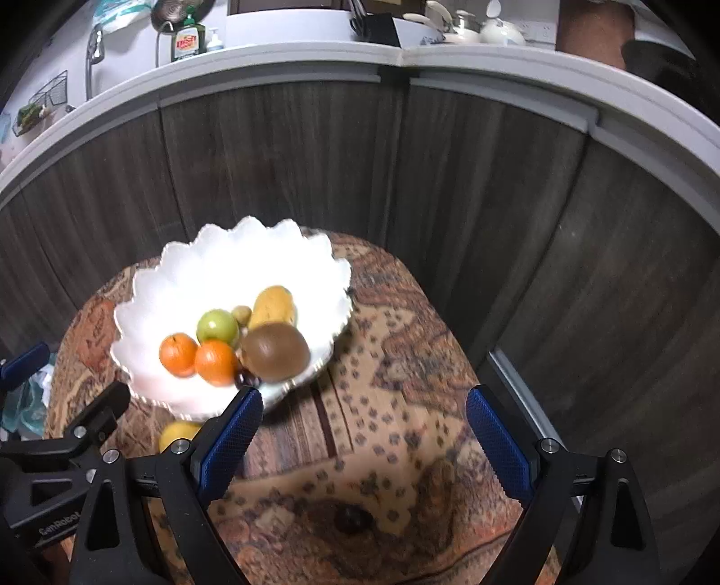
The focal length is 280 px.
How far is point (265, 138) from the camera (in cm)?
39.6
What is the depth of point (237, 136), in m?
0.371
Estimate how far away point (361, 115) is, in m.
0.418
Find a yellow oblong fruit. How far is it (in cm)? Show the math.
Location: (273, 303)
Edge pixels: (252, 309), (293, 304)
Apparent span = sqrt((293 - 252)**2 + (309 - 304)**2) = 41 px
Real span ~ 4.5 cm
Distance = focal length * real span / apparent span = 280 * 4.5 / 41 = 30.7 cm
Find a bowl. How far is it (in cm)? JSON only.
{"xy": [223, 269], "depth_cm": 34.4}
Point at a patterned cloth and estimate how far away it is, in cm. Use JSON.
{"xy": [378, 435], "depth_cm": 24.3}
